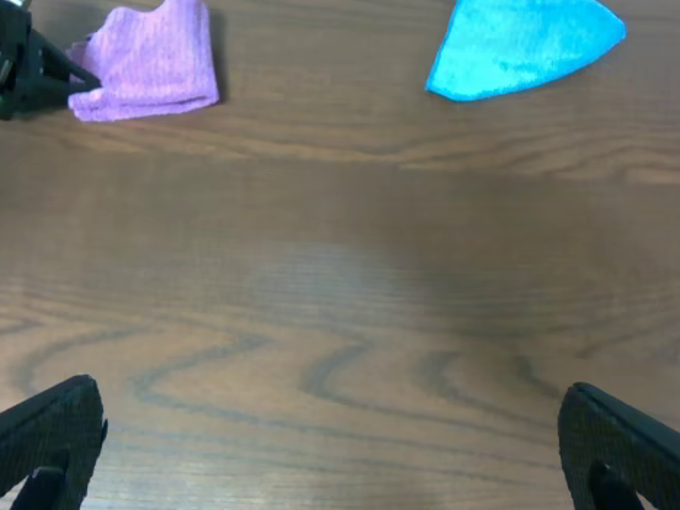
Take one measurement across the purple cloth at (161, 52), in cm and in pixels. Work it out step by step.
True size ≈ 13.8 cm
Edge pixels: (77, 63), (210, 47)
Size in the image = √((210 - 77)² + (63 - 47)²) = 134 px
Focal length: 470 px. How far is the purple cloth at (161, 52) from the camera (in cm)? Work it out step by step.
Depth = focal length · true size / size in the image = 470 · 13.8 / 134 = 48.4 cm
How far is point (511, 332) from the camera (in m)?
0.40
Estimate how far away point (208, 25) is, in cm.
54.9
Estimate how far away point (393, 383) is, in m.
0.38
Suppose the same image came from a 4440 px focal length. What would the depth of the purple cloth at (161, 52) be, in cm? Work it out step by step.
Depth = focal length · true size / size in the image = 4440 · 13.8 / 134 = 457.3 cm
